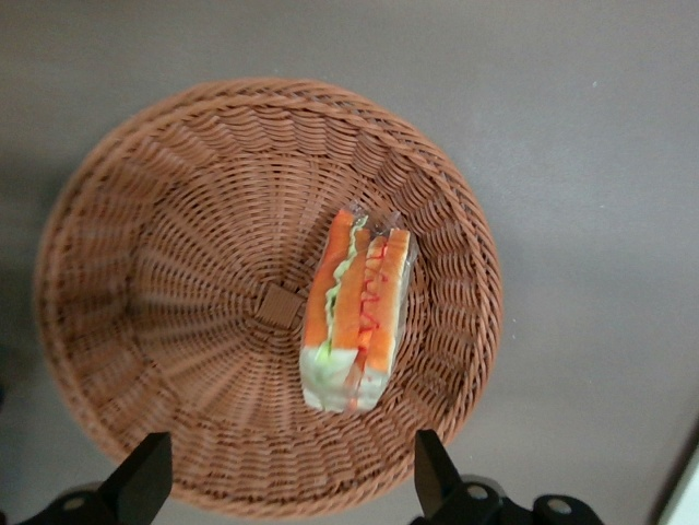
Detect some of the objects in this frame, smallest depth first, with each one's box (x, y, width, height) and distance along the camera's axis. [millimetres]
1. plastic wrapped sandwich: [300, 206, 117, 206]; 219 mm
2. brown wicker basket: [36, 79, 465, 439]; 296 mm

